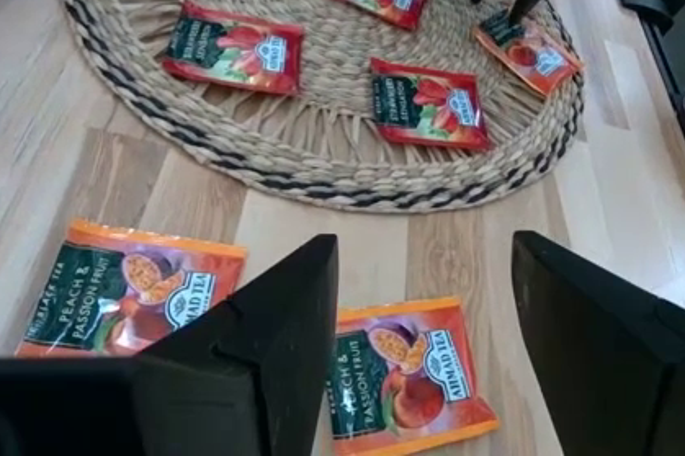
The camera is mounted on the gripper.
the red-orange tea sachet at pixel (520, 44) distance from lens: 40.4 cm
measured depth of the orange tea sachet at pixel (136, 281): 22.7 cm
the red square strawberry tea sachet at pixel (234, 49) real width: 7.2 cm
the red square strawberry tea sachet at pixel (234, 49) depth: 30.6 cm
